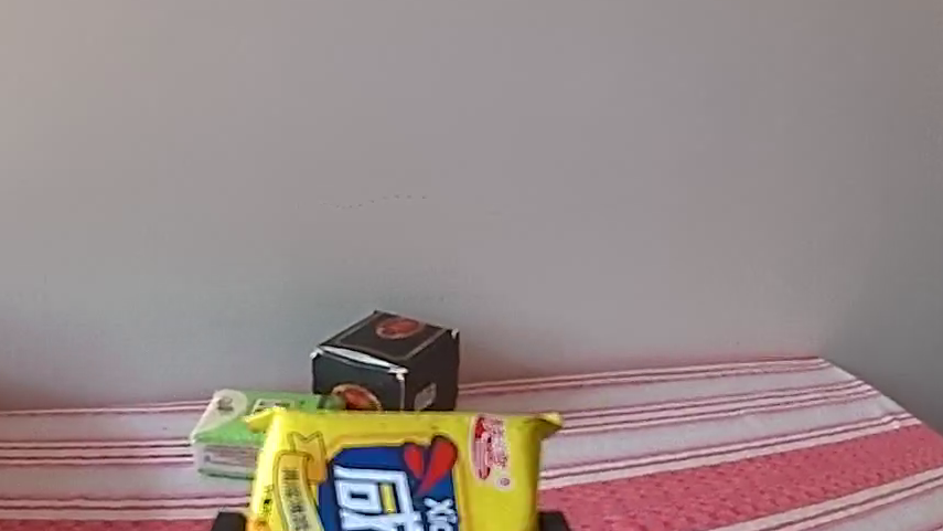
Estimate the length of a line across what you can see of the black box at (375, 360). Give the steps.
True span ≈ 8.0 cm
Endpoints: (311, 360), (458, 360)
Span in the image = 458 - 311 = 147 px
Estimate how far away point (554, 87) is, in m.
0.370
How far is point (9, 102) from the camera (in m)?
0.308
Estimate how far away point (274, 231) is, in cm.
36.9
